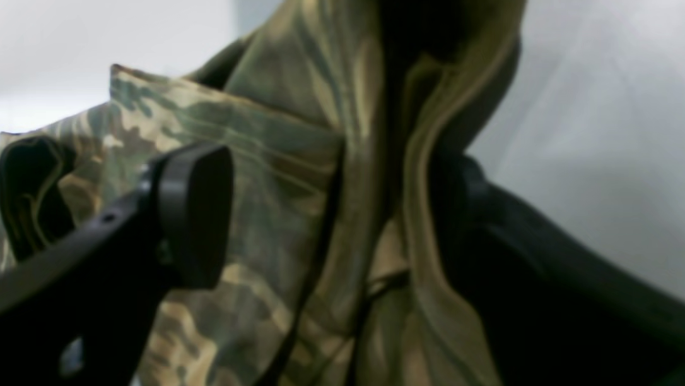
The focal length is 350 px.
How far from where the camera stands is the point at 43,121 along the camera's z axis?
0.333 m

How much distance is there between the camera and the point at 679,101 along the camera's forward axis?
3.33 inches

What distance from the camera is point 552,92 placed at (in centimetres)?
9.7

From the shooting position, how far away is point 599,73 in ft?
0.301

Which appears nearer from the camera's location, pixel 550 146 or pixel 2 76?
pixel 550 146

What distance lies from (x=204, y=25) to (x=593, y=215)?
0.628 ft

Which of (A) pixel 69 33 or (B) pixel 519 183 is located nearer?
(B) pixel 519 183

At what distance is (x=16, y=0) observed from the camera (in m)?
0.376

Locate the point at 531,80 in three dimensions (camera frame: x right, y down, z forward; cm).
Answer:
(5.2, -3.1, 9.8)

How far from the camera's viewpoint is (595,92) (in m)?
0.093

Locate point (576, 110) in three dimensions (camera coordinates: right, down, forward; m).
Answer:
(0.061, -0.022, 0.095)

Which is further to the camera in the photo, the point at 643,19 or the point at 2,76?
the point at 2,76

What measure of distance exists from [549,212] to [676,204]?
0.025 metres

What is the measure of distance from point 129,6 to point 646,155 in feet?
0.936

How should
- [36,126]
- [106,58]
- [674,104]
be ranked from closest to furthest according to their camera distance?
[674,104] < [106,58] < [36,126]

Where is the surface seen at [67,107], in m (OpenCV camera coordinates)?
(-0.250, -0.077, 0.295)

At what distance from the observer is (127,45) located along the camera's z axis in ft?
0.750

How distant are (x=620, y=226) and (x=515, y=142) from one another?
33 millimetres

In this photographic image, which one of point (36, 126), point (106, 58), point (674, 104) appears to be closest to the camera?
point (674, 104)

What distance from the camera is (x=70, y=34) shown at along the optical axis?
28.6 cm

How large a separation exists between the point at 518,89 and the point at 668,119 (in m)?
0.033

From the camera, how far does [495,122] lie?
0.336 ft

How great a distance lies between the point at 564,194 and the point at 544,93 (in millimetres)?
28
